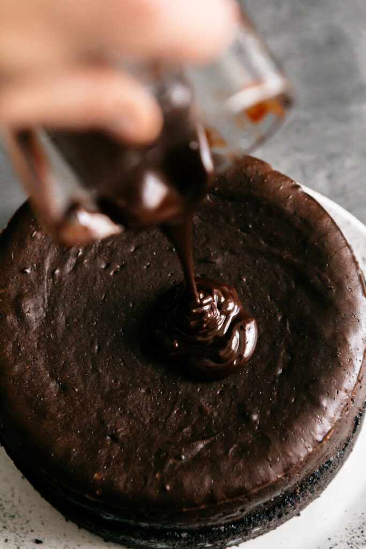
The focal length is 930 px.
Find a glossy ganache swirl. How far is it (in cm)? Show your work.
Position in the image: (203, 329)
Edge pixels: (155, 309), (253, 350)
Size in the image = sqrt((253 - 155)^2 + (350 - 309)^2) = 106 px
Real size ≈ 5.0 cm
Distance = focal length * real size / size in the image = 930 * 5.0 / 106 = 43.9 cm
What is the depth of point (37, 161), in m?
0.310
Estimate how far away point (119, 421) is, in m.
0.432
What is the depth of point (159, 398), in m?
0.438
